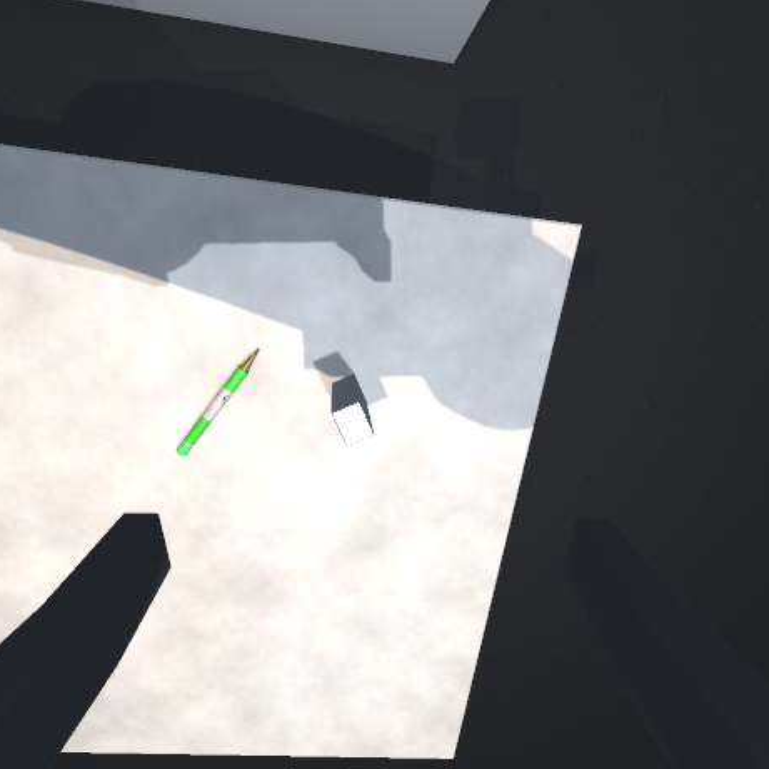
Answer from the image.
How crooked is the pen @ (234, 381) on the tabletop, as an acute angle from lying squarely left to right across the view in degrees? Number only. 50
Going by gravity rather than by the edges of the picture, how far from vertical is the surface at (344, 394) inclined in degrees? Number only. 0
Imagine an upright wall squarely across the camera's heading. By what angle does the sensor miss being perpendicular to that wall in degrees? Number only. 16
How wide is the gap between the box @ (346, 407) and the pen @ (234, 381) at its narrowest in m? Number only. 0.06
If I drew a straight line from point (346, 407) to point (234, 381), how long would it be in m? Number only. 0.10
